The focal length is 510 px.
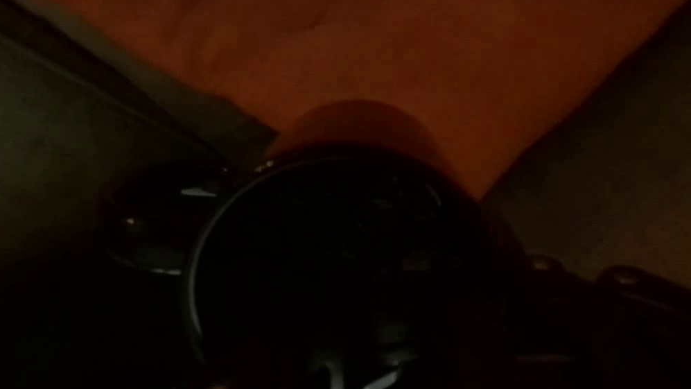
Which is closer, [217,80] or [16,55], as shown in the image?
[217,80]

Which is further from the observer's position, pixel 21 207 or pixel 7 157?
pixel 21 207

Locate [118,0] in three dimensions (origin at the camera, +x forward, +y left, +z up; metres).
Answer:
(0.292, 0.127, 0.109)

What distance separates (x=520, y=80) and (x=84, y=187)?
1.428ft

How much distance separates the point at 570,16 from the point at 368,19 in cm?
11.9

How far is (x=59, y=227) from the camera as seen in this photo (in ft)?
1.823

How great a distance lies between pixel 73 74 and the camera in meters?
0.462

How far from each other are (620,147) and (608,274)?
257 mm

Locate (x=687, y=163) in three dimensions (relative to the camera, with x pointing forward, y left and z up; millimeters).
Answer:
(307, -214, 20)

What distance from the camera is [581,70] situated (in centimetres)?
30.9

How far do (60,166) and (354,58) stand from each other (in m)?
0.365

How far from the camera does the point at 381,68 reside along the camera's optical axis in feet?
0.935

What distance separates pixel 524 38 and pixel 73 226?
1.604 ft

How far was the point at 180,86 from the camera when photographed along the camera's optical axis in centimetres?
47.7

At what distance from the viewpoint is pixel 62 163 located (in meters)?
0.509

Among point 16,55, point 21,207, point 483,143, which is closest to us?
point 483,143

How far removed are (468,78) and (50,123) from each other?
1.283ft

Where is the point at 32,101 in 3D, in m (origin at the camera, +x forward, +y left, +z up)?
(0.468, 0.277, 0.083)

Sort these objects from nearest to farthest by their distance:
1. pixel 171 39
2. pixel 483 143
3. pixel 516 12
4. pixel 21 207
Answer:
pixel 516 12 → pixel 171 39 → pixel 483 143 → pixel 21 207

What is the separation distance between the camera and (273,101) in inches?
12.19

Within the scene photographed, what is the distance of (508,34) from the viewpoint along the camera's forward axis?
0.281 m

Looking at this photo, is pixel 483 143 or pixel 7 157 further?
pixel 7 157

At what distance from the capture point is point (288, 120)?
319 mm
